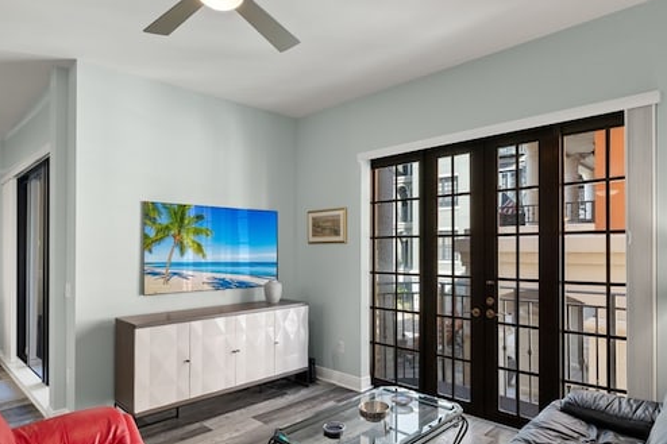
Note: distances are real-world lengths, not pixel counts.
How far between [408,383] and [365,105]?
276cm

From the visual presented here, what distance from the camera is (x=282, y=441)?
2.12 metres

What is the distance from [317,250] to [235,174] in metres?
1.18

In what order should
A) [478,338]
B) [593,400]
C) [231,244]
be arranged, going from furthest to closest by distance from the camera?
[231,244] > [478,338] > [593,400]

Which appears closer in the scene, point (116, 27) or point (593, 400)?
point (593, 400)

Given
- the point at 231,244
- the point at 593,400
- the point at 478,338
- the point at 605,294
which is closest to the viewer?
the point at 593,400

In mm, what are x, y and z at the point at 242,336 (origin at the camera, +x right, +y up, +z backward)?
(-823, -1047, -3790)

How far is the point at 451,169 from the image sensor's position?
3709mm

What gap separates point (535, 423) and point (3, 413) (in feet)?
14.1

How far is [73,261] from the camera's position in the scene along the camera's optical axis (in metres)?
3.37

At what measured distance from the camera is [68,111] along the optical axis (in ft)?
11.7

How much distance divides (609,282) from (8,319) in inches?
249

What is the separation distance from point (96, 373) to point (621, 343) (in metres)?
3.93

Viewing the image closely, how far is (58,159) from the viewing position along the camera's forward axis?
3.51m

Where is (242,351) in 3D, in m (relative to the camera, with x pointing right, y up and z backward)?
(-0.82, -1.18, -3.78)

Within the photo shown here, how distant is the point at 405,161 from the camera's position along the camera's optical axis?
406 cm

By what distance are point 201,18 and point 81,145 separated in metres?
1.45

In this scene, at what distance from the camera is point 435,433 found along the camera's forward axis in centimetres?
227

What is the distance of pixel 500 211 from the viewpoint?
132 inches

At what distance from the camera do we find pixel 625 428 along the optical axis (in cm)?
200

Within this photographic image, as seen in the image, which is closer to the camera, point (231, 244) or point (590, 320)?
point (590, 320)

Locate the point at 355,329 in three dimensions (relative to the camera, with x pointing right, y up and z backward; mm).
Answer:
(230, -1104, -4219)

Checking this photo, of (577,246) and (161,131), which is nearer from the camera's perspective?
(577,246)
